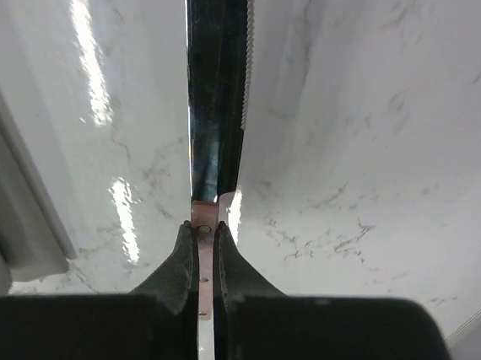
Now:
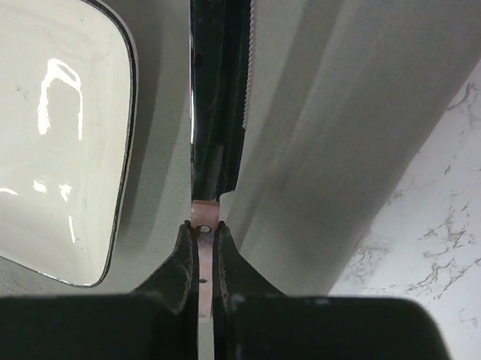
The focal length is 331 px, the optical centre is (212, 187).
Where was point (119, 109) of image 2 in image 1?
out of view
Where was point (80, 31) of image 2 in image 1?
out of view
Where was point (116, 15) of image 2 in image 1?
out of view
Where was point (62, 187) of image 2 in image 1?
out of view
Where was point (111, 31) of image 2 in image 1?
out of view
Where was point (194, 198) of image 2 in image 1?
moved
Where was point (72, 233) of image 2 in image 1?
out of view
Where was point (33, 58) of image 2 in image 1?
out of view
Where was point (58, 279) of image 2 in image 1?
out of view
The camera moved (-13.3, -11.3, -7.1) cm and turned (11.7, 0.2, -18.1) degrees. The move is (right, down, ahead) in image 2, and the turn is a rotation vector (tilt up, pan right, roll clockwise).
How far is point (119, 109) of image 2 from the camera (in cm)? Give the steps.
Same point in image 1: out of view, so can't triangulate
Depth ≈ 13.5 cm
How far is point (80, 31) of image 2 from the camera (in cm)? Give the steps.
Same point in image 1: out of view, so can't triangulate
Depth ≈ 12.9 cm
